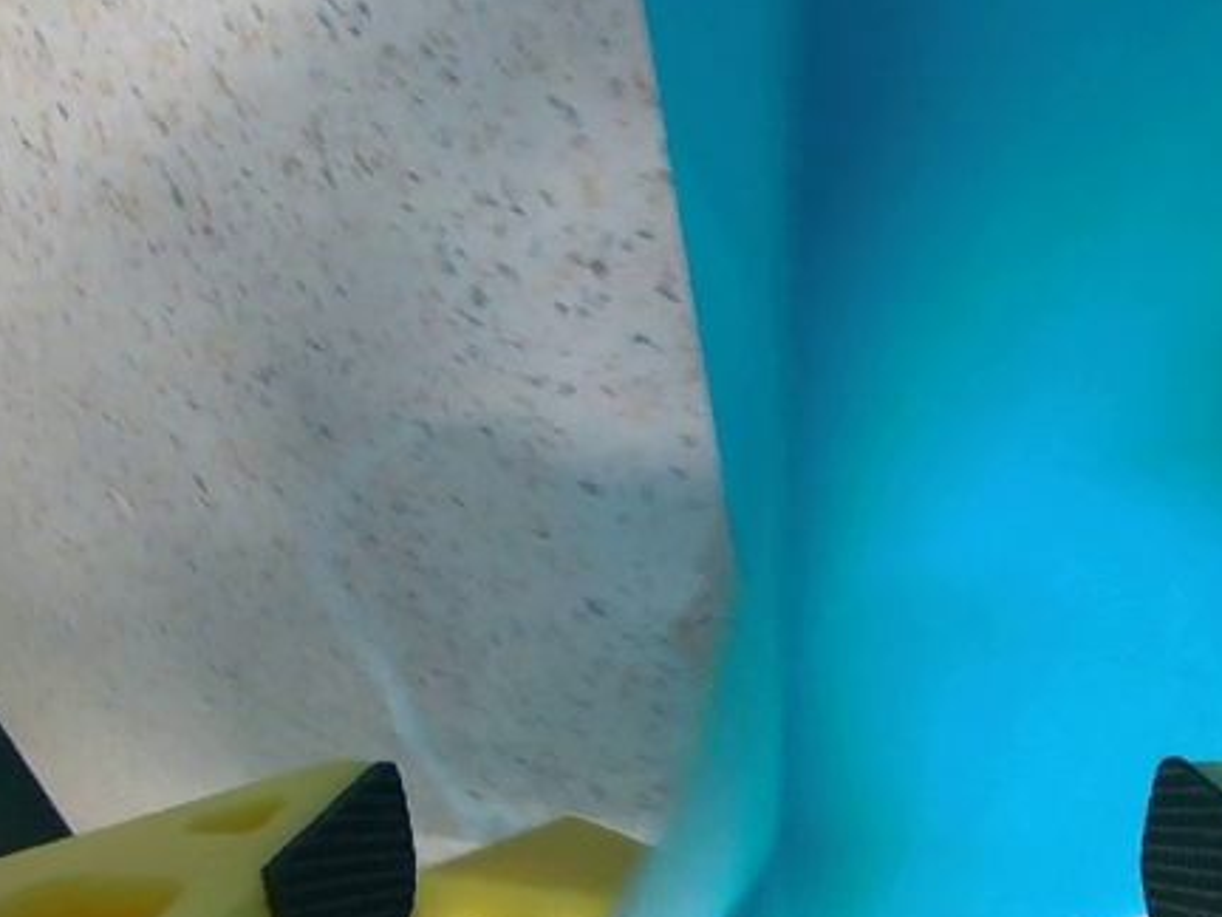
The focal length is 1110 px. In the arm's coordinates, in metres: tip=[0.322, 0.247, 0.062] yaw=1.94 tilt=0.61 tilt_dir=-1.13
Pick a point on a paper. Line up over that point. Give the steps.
Paper: pixel (1127, 281)
Spot straight below the gripper: (1028, 526)
Error right in the picture ≈ 0.007 m
Error up in the picture ≈ 0.032 m
Picture right, in the arm's axes = (cos(yaw), sin(yaw)) = (cos(1.94), sin(1.94)) = (-0.361, 0.933)
Picture up, in the arm's axes = (-sin(yaw), cos(yaw)) = (-0.933, -0.361)
Move = error right × picture right + error up × picture up = 0.007 × (-0.361, 0.933) + 0.032 × (-0.933, -0.361) = (-0.032, -0.005) m
Target = tip + move = (0.322, 0.247) + (-0.032, -0.005) = (0.290, 0.242) m
Length of the move = √((-0.032)² + (-0.005)²) = 0.032 m
Lined up to begin with (within 0.02 m)? 0.032 ≥ 0.02, so no
